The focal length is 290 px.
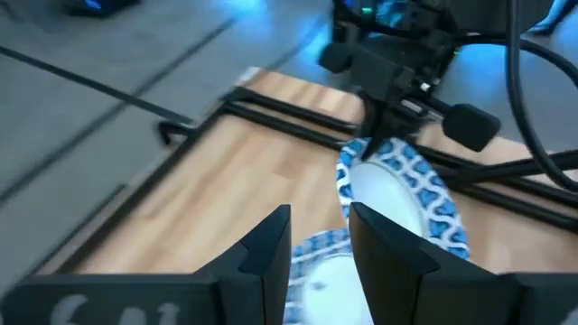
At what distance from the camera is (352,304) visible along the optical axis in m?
0.41

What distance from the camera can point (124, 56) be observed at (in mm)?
2430

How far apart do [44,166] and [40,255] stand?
60.1 centimetres

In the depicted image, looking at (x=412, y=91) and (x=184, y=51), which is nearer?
(x=412, y=91)

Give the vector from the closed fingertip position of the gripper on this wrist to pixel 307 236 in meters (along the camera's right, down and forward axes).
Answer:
(0.016, 0.099, 0.383)

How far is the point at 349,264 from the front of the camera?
44.7 cm

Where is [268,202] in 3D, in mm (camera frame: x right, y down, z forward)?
(-42, 67, 534)

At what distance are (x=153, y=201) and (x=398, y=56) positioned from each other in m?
0.48

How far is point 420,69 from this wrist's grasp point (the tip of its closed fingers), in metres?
0.19

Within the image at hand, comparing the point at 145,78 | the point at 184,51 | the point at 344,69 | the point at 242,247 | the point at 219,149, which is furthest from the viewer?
the point at 184,51

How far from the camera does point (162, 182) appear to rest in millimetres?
565

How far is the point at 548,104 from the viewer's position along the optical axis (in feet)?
6.16

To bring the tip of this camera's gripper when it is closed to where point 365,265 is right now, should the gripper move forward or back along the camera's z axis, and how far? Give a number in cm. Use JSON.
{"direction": "back", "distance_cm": 2.2}

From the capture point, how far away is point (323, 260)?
17.70 inches

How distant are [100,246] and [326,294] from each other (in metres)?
0.38

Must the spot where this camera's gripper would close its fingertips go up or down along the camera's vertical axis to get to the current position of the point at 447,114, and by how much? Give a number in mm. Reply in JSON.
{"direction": "up", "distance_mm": 64}

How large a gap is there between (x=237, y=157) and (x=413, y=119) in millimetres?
396

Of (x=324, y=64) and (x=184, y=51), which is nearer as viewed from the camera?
(x=324, y=64)

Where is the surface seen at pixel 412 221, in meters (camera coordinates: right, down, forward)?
(0.145, 0.067, 0.350)

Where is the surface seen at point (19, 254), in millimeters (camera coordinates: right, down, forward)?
(-1282, 416, 1365)

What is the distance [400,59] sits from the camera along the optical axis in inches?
9.35

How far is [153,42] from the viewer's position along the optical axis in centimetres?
255.6

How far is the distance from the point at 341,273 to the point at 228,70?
2110mm

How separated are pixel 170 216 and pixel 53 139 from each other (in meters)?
1.86

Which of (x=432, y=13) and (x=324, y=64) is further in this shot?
(x=324, y=64)

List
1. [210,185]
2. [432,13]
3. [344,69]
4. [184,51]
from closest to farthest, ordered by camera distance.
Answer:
1. [432,13]
2. [344,69]
3. [210,185]
4. [184,51]

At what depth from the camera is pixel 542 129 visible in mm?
1731
